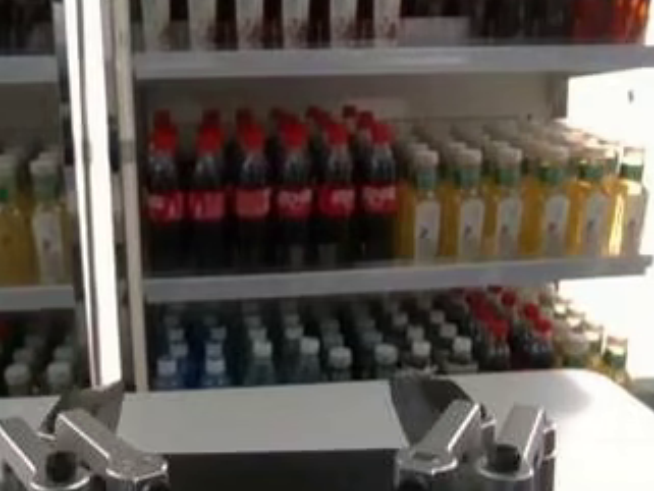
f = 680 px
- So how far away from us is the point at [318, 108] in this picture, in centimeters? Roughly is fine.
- Roughly 132 cm from the viewpoint.
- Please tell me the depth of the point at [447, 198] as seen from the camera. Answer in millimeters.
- That's 1156 mm.
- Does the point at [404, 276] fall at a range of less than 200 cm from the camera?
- Yes
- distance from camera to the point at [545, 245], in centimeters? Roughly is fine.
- Estimated at 121 cm.
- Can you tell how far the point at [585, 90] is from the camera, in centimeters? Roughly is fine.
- It's 147 cm away.
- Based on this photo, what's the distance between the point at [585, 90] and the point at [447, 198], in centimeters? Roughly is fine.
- Estimated: 52 cm.
